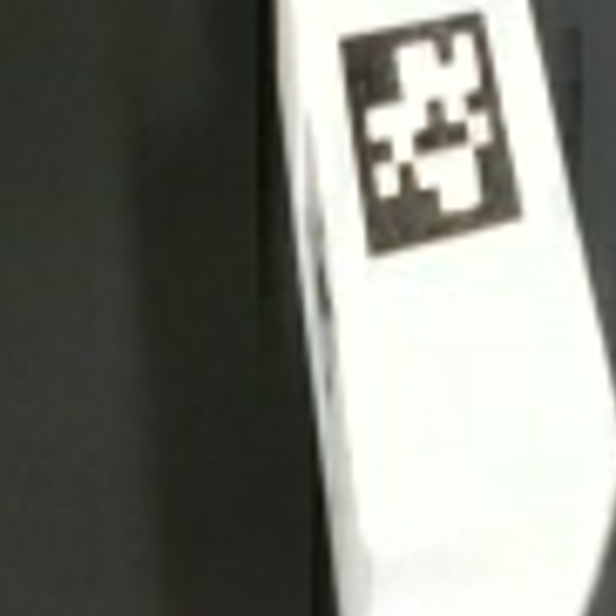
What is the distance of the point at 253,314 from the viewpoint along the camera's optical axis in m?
0.16

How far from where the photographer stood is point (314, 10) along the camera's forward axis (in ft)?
0.47

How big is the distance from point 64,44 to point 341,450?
0.07 m

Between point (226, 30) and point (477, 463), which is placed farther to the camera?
point (226, 30)

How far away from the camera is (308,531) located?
15.0 cm

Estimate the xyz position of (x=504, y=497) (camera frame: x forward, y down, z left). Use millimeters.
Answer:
(118, 12, -22)

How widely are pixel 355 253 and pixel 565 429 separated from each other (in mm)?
28

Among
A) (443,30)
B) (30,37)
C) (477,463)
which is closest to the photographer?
(477,463)

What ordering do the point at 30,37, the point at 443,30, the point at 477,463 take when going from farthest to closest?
the point at 30,37, the point at 443,30, the point at 477,463

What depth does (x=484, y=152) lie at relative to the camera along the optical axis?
133 mm

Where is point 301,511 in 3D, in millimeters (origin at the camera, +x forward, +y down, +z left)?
(151, 16, 1)

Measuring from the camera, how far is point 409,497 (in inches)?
4.66

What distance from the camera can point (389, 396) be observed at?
0.402 ft

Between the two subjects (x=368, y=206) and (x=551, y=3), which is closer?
(x=368, y=206)

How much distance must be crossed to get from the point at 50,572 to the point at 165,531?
0.050ft

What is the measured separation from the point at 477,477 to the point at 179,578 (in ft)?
0.16

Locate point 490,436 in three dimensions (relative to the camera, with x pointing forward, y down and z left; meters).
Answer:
(0.120, 0.008, -0.021)

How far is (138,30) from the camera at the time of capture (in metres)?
0.18

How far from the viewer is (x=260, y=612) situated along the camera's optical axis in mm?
146

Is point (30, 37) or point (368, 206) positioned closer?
point (368, 206)

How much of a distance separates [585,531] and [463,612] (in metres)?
0.02

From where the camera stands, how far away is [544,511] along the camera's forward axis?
0.12m

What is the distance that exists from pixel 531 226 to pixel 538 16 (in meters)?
0.06
